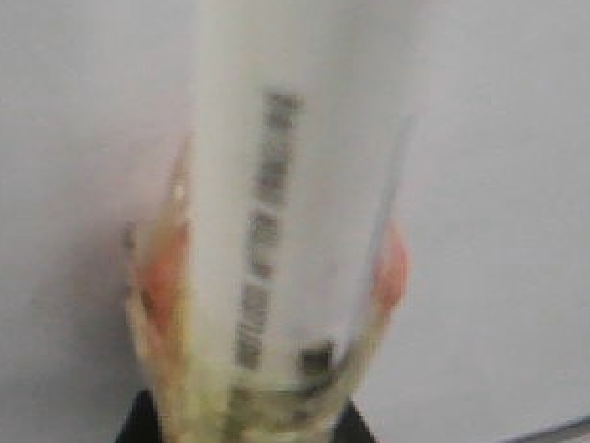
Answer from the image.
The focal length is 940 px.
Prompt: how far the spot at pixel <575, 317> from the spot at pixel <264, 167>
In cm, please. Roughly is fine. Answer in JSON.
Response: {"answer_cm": 12}

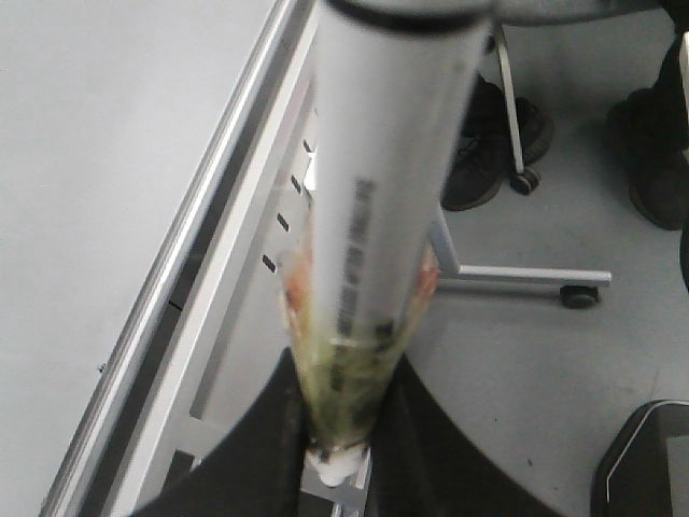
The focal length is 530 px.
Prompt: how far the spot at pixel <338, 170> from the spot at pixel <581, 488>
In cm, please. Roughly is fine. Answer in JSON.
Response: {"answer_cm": 100}

